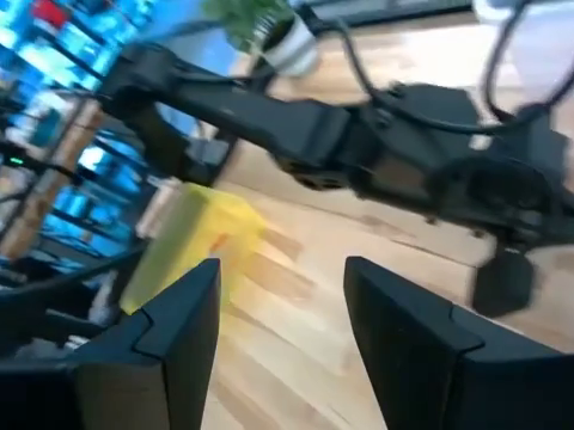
depth to pixel (x=391, y=26) = 66.9 centimeters
shallower of pixel (x=408, y=115) and pixel (x=20, y=281) = Pixel (x=408, y=115)
distance from camera to pixel (x=374, y=404) = 42.7 centimeters
depth gap pixel (x=298, y=22) vs pixel (x=536, y=235) = 38.4 centimeters
